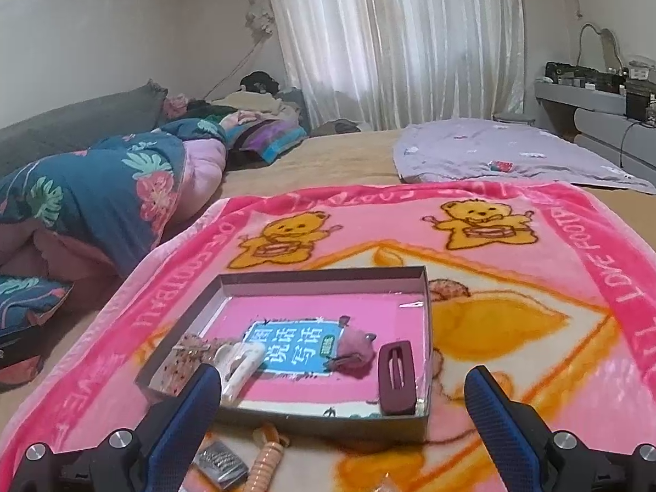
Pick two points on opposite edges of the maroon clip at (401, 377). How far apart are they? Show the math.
True span ≈ 3.3 cm
Edges: (378, 379), (415, 377)
Span in the image = √((415 - 378)² + (379 - 377)²) = 37 px
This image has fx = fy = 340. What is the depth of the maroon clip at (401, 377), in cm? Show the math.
Distance = focal length · true span / span in the image = 340 · 3.3 / 37 = 30.3 cm
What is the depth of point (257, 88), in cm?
237.2
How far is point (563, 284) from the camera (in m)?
0.385
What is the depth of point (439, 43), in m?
2.092
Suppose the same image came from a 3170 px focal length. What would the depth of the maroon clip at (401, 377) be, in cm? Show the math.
Distance = focal length · true span / span in the image = 3170 · 3.3 / 37 = 282.7 cm
